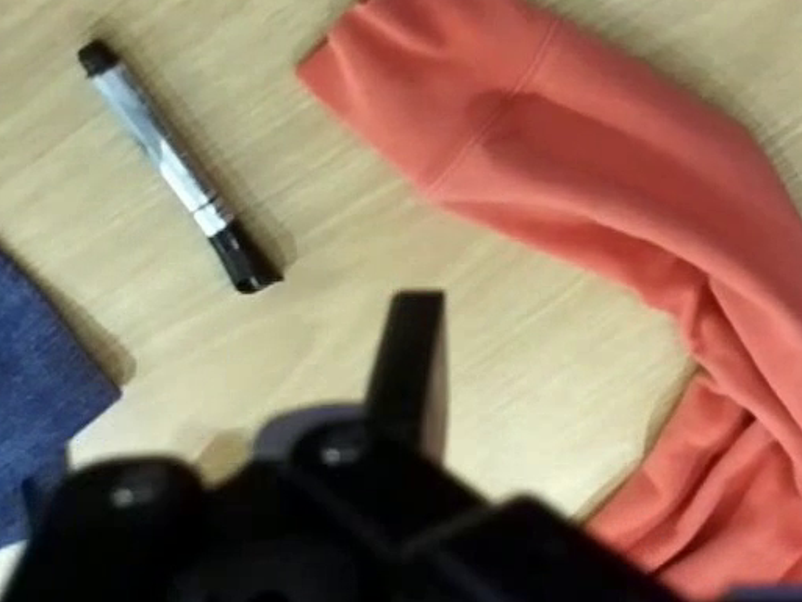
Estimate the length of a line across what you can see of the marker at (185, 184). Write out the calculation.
True size ≈ 13.3 cm
Edge pixels: (83, 48), (263, 288)
Size in the image = √((263 − 83)² + (288 − 48)²) = 300 px
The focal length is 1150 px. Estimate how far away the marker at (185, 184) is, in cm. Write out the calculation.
Depth = focal length × true size / size in the image = 1150 × 13.3 / 300 = 51.0 cm
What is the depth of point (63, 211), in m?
0.53
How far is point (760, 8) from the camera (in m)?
0.51
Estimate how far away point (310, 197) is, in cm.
53.5
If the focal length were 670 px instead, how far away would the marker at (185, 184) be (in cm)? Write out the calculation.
Depth = focal length × true size / size in the image = 670 × 13.3 / 300 = 29.7 cm
